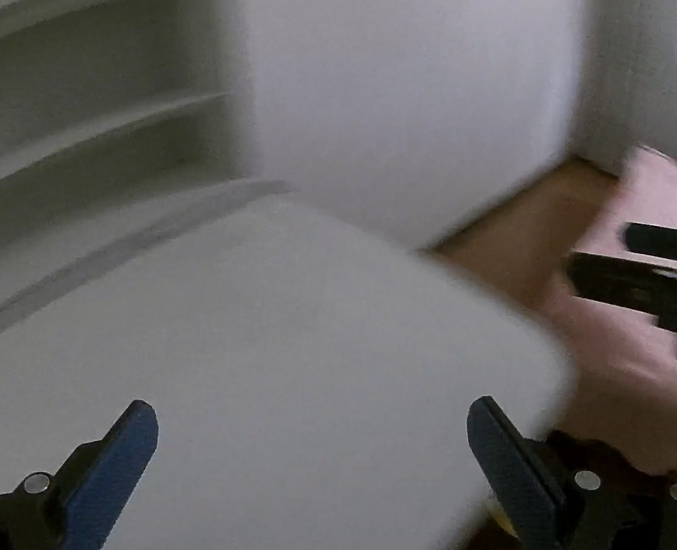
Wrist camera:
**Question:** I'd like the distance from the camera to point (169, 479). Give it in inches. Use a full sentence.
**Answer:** Seen from the camera, point (169, 479) lies at a depth of 7.4 in.

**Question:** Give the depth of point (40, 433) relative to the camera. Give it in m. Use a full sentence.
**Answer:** Point (40, 433) has a depth from the camera of 0.196 m.

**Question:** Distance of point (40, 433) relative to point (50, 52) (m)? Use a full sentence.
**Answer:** The distance of point (50, 52) from point (40, 433) is about 0.456 m.

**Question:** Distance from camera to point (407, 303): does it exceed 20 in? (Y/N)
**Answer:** N

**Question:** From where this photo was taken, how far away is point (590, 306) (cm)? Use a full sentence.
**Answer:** Measured from the camera, point (590, 306) is 66.6 cm away.

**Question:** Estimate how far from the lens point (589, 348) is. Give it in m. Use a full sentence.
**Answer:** In this image, the depth of point (589, 348) is roughly 0.641 m.

